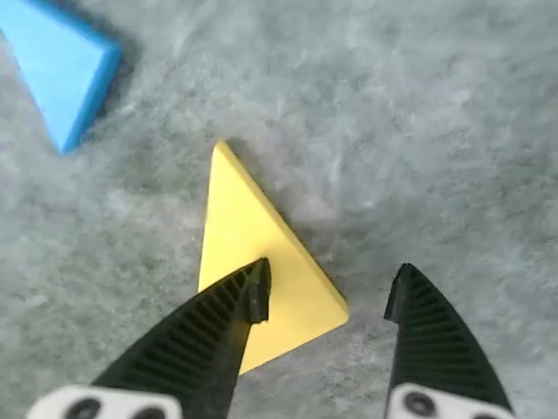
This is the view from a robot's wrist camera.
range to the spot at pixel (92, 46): 9 cm
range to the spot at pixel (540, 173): 10 cm
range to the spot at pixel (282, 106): 10 cm
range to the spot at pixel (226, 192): 11 cm
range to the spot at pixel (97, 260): 12 cm
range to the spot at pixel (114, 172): 11 cm
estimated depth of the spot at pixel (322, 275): 12 cm
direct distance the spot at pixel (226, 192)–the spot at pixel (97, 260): 5 cm
